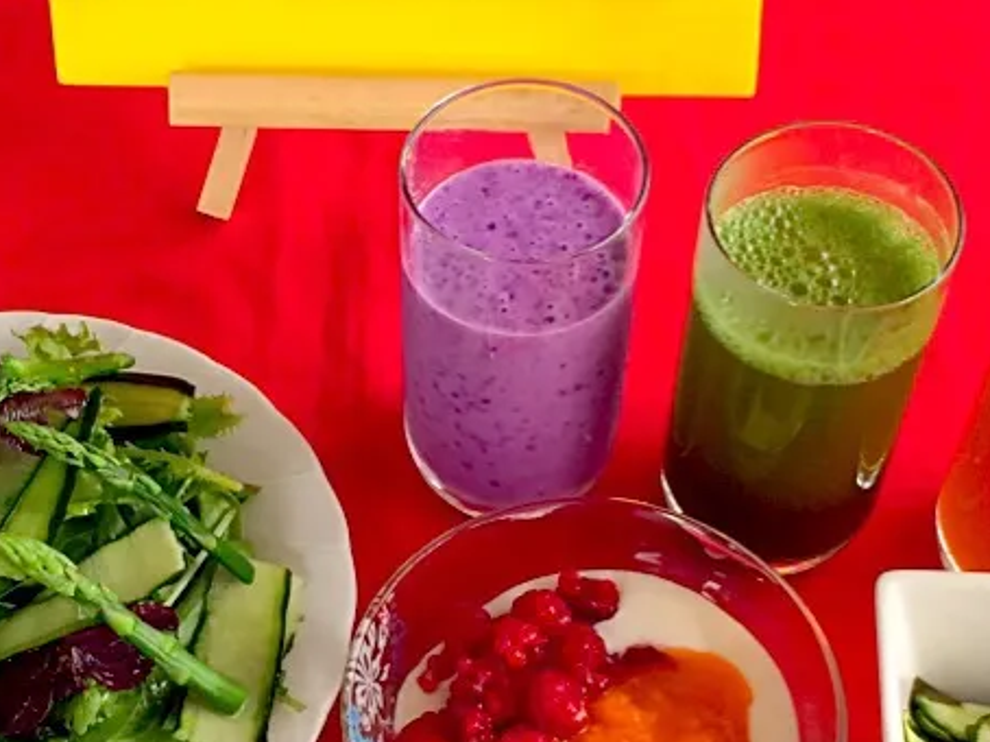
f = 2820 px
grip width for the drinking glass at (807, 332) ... 5.5 centimeters
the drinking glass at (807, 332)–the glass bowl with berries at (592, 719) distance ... 10.4 centimeters
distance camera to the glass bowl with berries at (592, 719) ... 66.5 centimeters
